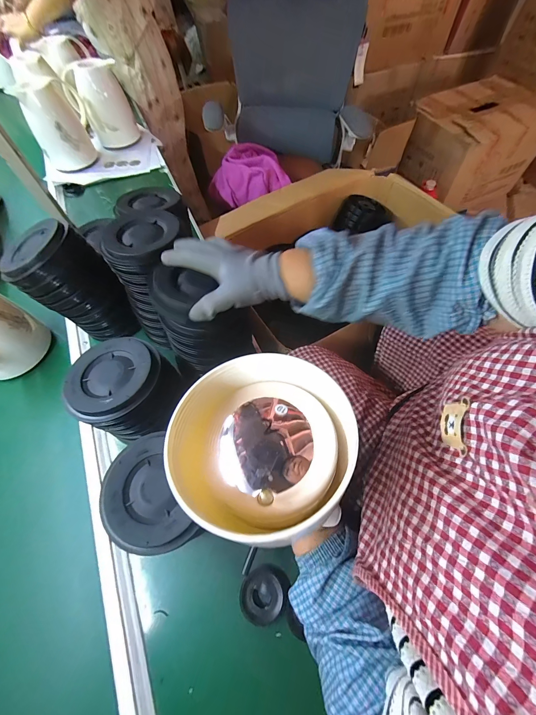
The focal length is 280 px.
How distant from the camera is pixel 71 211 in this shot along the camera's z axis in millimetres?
769

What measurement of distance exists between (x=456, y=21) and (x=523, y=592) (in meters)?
2.368

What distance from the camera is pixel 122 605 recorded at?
0.377m

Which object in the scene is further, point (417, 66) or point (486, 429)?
point (417, 66)

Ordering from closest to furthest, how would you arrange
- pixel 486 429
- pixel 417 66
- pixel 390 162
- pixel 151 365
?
pixel 486 429 < pixel 151 365 < pixel 390 162 < pixel 417 66

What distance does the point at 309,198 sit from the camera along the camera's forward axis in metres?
0.847

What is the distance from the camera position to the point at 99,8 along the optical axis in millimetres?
871

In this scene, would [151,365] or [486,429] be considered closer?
[486,429]

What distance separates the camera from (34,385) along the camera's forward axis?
21.82 inches

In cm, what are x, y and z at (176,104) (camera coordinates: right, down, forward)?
(-37.0, -101.7, 111.9)

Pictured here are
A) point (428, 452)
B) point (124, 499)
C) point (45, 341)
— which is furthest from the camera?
point (45, 341)

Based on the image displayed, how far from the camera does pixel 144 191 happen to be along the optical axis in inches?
21.99

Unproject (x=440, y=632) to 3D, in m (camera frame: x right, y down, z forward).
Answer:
(0.104, 0.165, 0.167)

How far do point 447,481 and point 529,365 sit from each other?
10.6cm

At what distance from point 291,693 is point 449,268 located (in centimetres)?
51.0

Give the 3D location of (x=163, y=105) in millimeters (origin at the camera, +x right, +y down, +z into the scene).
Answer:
(-413, -994, 1099)

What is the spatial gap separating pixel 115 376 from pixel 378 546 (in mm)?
374

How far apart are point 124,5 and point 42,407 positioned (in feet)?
4.115

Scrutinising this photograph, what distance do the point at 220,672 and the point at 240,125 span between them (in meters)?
1.556

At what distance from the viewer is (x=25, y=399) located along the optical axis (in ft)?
1.776

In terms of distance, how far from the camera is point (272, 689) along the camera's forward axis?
0.331m

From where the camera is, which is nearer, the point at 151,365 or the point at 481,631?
the point at 481,631

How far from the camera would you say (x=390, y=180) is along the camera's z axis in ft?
2.802
